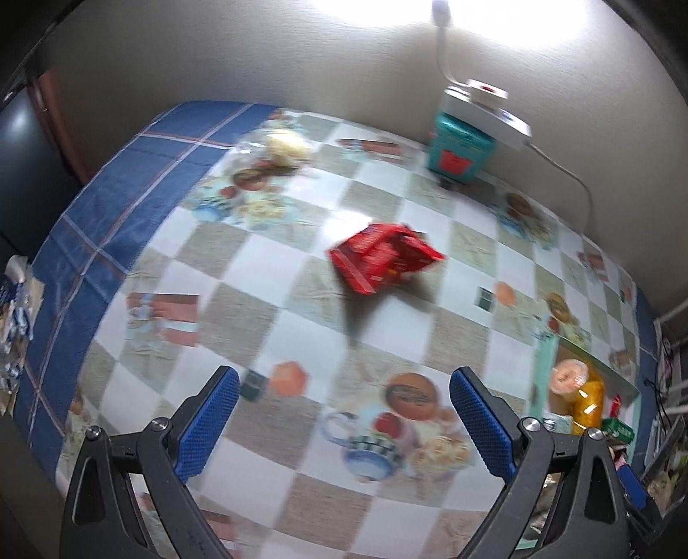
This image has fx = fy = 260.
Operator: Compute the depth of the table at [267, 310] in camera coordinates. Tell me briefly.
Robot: Depth: 0.223 meters.
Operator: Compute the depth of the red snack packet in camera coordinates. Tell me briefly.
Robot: Depth: 0.215 meters.
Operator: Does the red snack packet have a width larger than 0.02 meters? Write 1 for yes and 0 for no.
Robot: 1
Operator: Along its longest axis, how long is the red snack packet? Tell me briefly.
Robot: Best guess, 0.081 meters.
